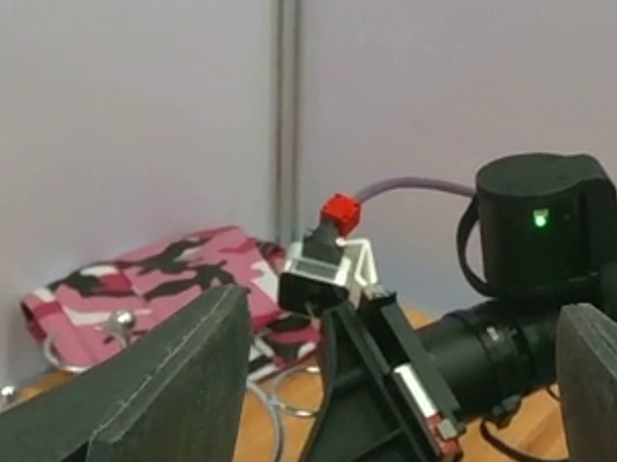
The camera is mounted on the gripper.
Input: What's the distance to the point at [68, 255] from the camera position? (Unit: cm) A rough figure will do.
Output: 95 cm.
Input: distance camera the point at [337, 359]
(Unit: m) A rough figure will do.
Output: 0.45 m.
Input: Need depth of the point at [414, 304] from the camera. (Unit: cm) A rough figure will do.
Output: 114 cm.
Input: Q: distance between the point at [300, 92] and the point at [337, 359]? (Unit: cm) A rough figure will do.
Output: 73 cm.
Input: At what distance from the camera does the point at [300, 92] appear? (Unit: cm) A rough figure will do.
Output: 113 cm.
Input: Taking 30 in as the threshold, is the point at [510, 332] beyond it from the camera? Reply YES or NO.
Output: NO.
